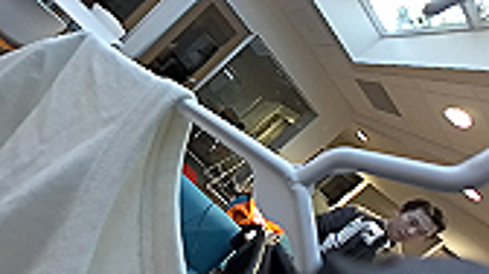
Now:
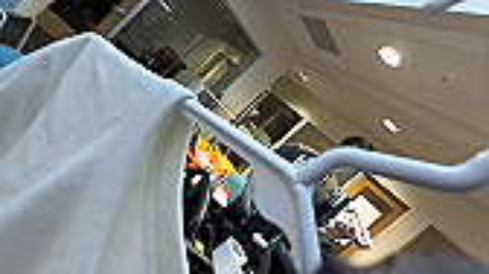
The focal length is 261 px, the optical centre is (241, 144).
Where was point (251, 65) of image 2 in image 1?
[307, 125]
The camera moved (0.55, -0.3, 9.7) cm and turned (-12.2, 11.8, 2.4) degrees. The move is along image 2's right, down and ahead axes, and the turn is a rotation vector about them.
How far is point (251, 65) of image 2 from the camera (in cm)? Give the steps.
In image 1: (307, 125)
Lens distortion: small
Without the rotation = (307, 125) rotated by (12.2, -11.8, -2.4) degrees = (251, 67)
Shift in y = 67 - 65 = 2 px, too small to triangulate
Estimated depth ≈ 396.1 cm
